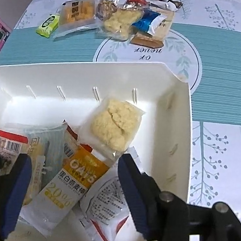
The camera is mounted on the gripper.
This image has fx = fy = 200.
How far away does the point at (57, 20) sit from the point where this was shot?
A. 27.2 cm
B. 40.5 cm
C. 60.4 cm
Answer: B. 40.5 cm
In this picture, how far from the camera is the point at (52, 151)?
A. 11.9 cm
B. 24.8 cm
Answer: B. 24.8 cm
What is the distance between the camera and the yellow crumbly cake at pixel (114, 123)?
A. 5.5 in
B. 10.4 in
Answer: B. 10.4 in
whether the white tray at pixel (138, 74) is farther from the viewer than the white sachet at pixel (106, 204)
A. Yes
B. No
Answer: A. Yes
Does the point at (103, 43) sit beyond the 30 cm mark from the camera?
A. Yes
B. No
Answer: A. Yes
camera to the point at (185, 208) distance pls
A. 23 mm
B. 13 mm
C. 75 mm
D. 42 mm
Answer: C. 75 mm
